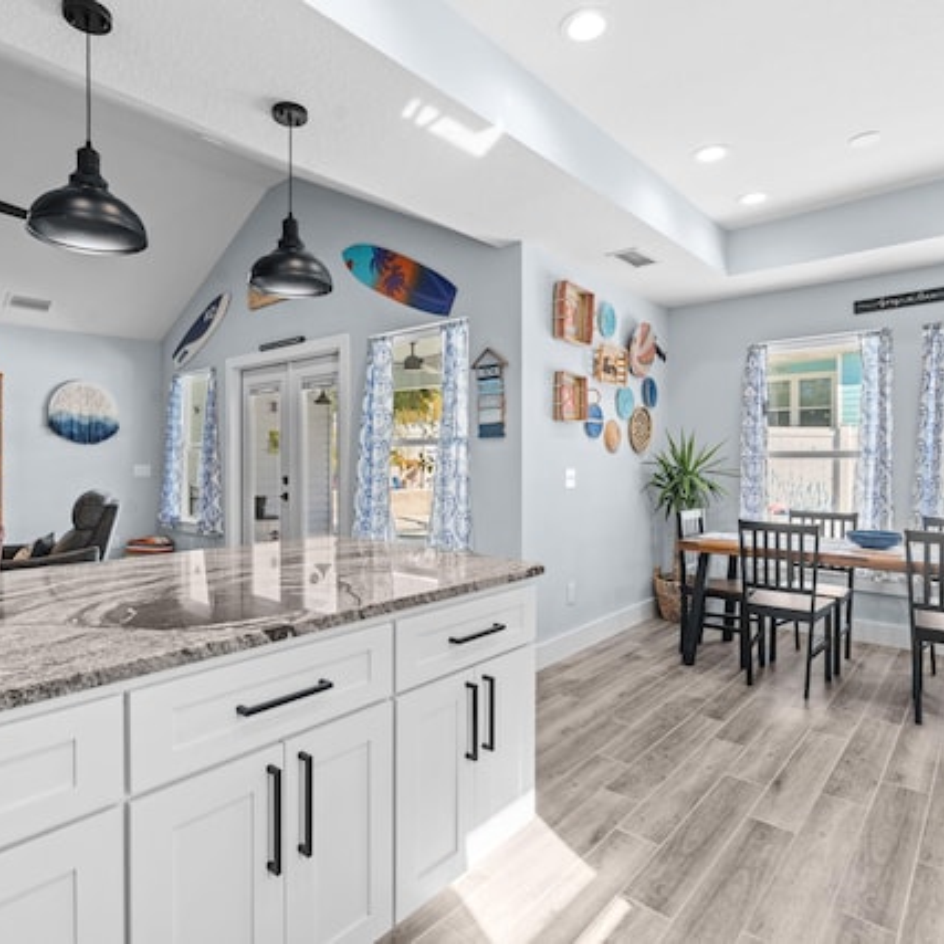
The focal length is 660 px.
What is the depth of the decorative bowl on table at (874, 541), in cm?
369.7
